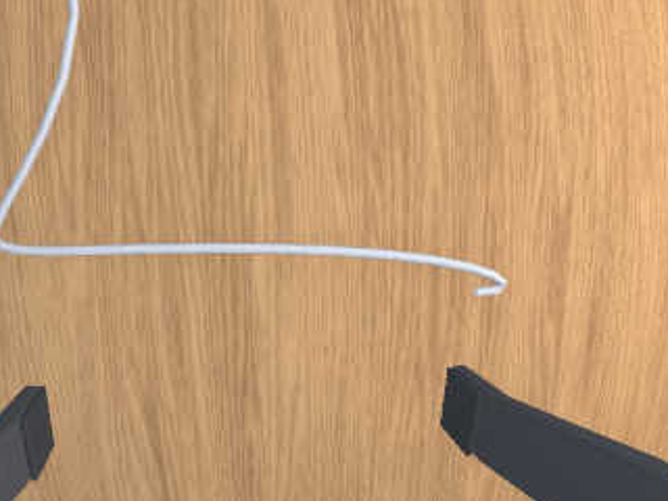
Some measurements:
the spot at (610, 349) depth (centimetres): 28.9
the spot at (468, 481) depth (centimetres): 28.4
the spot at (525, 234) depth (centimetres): 26.1
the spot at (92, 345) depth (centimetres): 22.5
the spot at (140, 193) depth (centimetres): 21.8
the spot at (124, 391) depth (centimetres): 23.2
